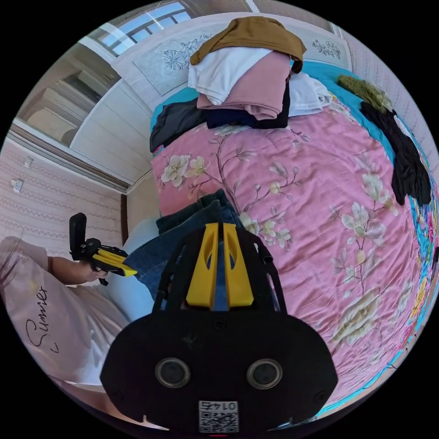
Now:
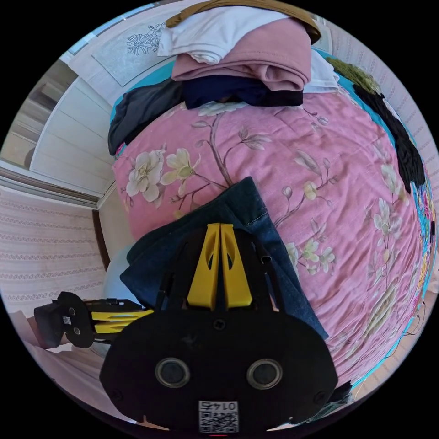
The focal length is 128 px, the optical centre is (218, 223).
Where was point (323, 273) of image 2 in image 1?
[279, 247]
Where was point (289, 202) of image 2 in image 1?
[258, 193]
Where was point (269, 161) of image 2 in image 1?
[250, 168]
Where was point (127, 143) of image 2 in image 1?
[164, 146]
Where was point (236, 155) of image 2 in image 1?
[230, 164]
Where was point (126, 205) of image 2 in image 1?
[159, 188]
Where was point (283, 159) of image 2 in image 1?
[260, 167]
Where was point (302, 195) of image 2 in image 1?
[267, 190]
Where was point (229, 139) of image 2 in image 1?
[229, 153]
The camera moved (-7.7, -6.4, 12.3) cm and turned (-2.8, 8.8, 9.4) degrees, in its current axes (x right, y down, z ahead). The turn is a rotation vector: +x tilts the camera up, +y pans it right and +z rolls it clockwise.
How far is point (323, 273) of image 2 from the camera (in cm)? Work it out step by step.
In image 1: (279, 247)
Lens distortion: too large to triangulate
Depth ≈ 16.3 cm
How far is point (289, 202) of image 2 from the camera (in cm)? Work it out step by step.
In image 1: (258, 193)
Lens distortion: too large to triangulate
Depth ≈ 18.1 cm
